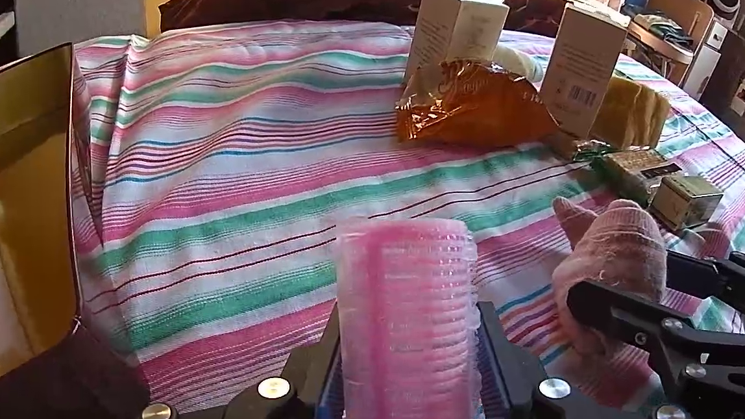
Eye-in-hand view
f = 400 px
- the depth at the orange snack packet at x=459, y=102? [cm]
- Seen from the camera, the orange snack packet at x=459, y=102 lies at a depth of 26.2 centimetres.
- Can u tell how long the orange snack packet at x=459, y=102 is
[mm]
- The length of the orange snack packet at x=459, y=102 is about 107 millimetres.
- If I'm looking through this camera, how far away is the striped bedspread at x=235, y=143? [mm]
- From the viewpoint of this photo, the striped bedspread at x=235, y=143 is 215 millimetres away.
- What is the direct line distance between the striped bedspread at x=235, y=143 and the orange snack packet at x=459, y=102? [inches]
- The Euclidean distance from the striped bedspread at x=235, y=143 to the orange snack packet at x=459, y=102 measures 5.8 inches.
